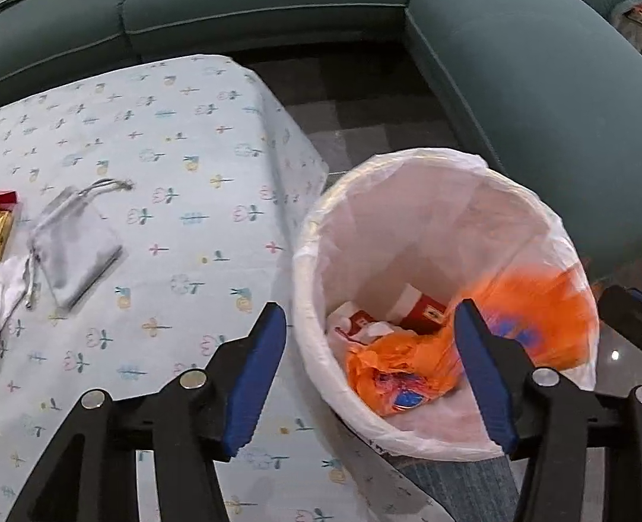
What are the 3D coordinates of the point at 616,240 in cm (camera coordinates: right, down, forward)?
(43.2, -1.4, 41.1)

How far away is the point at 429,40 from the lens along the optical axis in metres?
0.64

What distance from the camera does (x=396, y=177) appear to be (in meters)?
0.30

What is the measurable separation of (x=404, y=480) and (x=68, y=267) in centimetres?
38.4

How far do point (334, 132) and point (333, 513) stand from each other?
87.8 centimetres

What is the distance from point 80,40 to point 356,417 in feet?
2.94

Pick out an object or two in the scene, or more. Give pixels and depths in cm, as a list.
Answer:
- bin (308, 265): 24.3 cm
- patterned tablecloth (177, 135): 32.4 cm
- grey drawstring pouch (73, 247): 26.2 cm

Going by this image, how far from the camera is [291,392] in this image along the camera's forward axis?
0.24 m

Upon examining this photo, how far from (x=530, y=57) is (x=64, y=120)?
74.6 centimetres

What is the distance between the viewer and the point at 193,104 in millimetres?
344

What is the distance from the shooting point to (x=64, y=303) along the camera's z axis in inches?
9.52

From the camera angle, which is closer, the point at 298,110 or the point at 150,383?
the point at 150,383

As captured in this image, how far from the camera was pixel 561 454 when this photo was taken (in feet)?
0.17

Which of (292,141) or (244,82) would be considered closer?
(244,82)

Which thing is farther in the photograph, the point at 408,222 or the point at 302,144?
the point at 302,144

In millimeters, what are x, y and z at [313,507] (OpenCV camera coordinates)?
(-11, 166, 205)

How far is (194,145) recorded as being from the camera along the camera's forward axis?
1.050 ft

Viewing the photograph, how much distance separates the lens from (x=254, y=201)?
29.8cm
